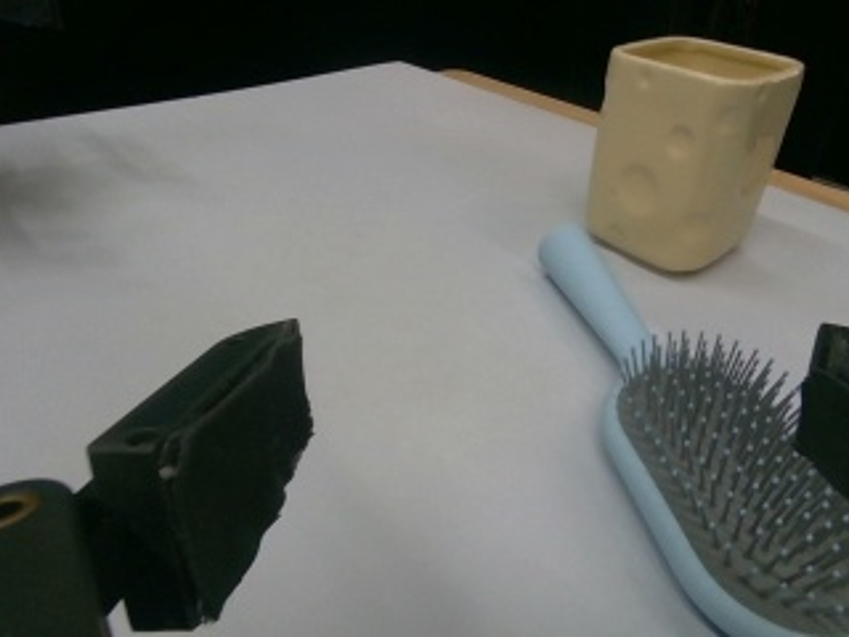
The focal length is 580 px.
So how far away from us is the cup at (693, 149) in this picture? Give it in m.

Somewhere near 0.284 m.

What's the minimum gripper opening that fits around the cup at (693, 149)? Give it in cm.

Something like 9.8 cm.

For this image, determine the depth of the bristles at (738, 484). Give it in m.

It's 0.186 m away.

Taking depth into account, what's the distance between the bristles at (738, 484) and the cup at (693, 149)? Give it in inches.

6.7 in or so.

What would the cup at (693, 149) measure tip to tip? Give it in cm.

Probably 13.9 cm.

